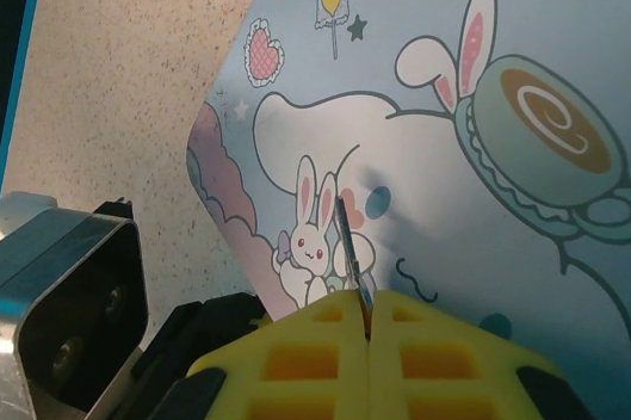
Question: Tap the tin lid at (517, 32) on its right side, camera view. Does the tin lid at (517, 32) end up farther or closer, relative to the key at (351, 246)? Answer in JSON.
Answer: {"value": "closer"}

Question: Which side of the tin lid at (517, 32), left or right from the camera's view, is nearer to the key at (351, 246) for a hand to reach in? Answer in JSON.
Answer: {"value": "left"}

